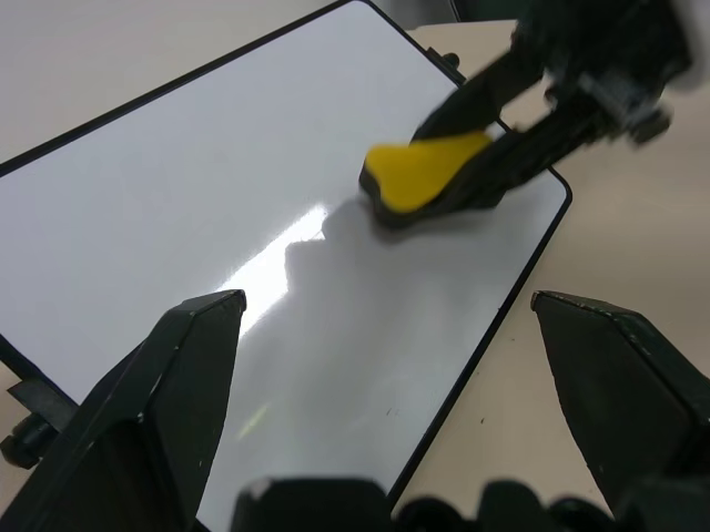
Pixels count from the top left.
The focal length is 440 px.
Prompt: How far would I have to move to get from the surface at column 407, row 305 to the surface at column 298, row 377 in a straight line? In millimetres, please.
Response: They're about 65mm apart.

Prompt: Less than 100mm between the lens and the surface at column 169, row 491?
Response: yes

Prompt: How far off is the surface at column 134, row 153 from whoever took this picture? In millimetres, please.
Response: Somewhere near 187mm.

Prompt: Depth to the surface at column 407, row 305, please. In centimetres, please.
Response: Maybe 21.1cm.

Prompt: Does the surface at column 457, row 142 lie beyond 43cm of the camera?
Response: no

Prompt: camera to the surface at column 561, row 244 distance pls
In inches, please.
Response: 10.9in, roughly.

